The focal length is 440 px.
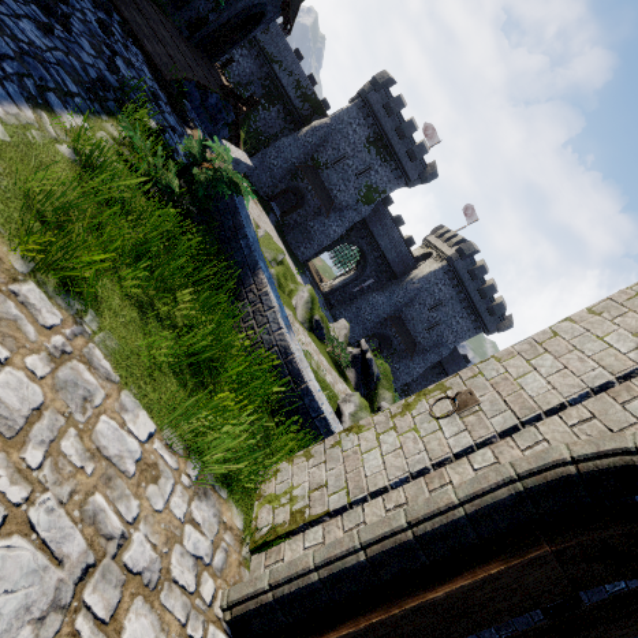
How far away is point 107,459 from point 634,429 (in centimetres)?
345

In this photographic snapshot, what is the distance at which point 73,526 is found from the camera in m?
2.46

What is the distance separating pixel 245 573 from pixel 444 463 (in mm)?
1847

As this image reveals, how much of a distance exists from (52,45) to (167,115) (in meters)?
3.51

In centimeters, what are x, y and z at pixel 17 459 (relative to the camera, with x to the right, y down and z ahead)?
(-161, 74, 232)

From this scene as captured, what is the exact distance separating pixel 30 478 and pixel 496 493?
272cm

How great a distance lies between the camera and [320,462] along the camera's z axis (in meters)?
4.33

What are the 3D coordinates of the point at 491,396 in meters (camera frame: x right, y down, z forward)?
(1.45, 0.64, 3.86)

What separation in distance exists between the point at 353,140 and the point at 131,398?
44.8m

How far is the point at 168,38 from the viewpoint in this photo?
44.5 ft

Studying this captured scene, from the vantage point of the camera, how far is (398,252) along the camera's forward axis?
168 feet

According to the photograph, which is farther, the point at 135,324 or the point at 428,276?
the point at 428,276

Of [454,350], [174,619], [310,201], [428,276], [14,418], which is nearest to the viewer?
[14,418]

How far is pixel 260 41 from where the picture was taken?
4195 centimetres

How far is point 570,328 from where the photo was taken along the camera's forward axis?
4031mm

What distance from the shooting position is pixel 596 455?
8.90 feet

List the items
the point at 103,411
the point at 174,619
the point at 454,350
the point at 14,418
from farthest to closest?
the point at 454,350
the point at 103,411
the point at 174,619
the point at 14,418

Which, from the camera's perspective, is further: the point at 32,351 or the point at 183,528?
the point at 183,528

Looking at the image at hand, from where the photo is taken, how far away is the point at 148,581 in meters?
2.77

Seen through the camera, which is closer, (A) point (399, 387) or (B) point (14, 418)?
(B) point (14, 418)

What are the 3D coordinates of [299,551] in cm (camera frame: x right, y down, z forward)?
(-16, 183, 364)

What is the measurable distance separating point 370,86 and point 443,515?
45.6 m

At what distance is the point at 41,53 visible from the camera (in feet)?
15.9
